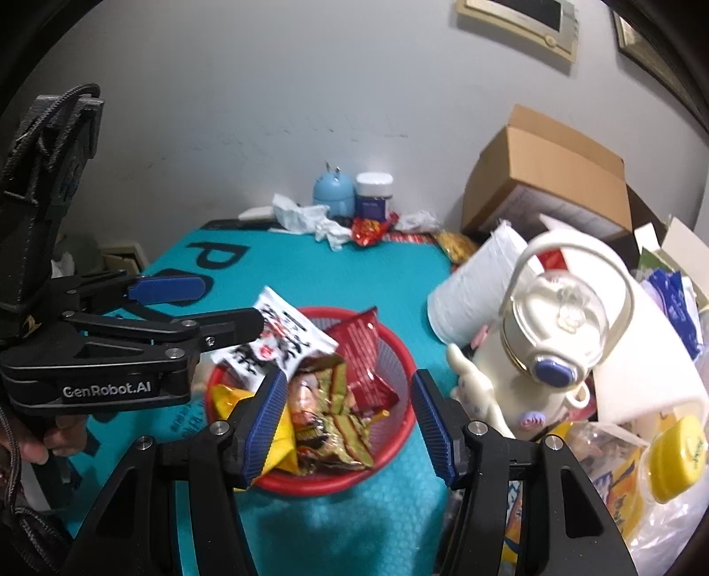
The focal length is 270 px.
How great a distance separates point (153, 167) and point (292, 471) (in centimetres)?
83.4

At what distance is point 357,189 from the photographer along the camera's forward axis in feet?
1.56

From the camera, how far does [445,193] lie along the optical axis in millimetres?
488

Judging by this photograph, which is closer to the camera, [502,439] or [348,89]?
[502,439]

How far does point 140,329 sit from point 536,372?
0.20m

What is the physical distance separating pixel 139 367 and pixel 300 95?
0.55m

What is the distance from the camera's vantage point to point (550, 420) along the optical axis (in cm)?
13.5

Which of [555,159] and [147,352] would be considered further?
[555,159]

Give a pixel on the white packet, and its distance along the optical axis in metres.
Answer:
[283,341], 0.194 metres

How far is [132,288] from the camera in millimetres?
135

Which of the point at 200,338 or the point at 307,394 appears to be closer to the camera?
the point at 200,338

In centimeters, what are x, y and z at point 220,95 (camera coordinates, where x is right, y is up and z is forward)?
(-28.3, 45.6, 42.1)

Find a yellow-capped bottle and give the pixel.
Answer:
(675, 456)

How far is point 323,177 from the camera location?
0.47m

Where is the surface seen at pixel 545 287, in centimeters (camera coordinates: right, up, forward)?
(13.2, 1.0, 14.9)

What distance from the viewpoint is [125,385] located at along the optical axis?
64 mm

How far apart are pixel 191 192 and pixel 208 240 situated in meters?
0.22

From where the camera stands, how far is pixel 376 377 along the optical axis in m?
0.23

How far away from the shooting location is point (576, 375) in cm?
10.8
